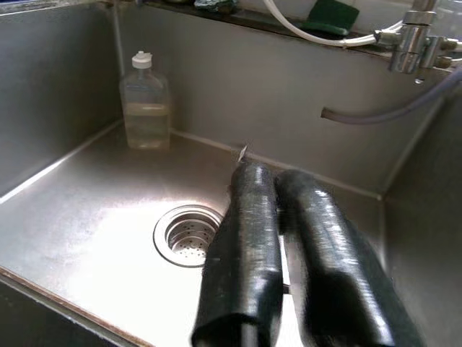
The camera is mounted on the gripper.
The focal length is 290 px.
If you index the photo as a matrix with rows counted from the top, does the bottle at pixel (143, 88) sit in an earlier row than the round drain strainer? yes
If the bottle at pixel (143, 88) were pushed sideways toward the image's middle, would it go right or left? right
